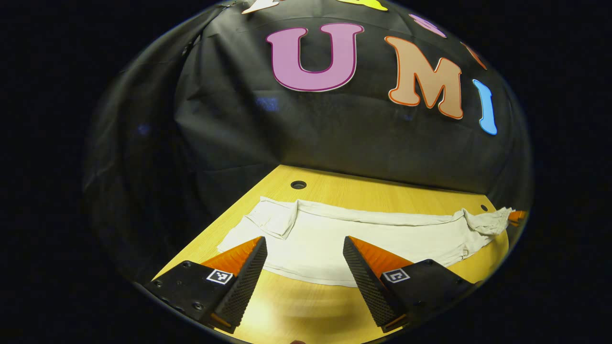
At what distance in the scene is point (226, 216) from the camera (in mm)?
365

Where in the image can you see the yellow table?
(306, 310)

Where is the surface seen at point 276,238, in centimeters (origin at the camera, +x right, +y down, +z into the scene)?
(-6.5, 15.7, 30.6)

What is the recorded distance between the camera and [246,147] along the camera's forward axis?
579 mm

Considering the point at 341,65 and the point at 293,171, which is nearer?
the point at 341,65

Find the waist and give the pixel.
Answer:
(482, 222)

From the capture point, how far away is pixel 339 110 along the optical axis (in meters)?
0.425

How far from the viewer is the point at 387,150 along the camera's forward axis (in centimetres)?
44.7

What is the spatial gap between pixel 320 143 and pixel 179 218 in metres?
0.782

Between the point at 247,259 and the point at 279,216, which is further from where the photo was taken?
the point at 279,216

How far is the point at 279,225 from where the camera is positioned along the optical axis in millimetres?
336

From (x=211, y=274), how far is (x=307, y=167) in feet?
1.866

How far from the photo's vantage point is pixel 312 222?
350mm

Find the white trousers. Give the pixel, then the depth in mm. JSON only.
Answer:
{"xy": [363, 234], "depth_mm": 309}

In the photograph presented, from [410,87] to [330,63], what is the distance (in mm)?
254

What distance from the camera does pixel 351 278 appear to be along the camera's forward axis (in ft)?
0.680

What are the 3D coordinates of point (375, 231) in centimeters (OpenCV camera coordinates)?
(16.5, 15.0, 31.3)

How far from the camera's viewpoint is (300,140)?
1.742 feet

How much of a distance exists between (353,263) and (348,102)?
1.493ft
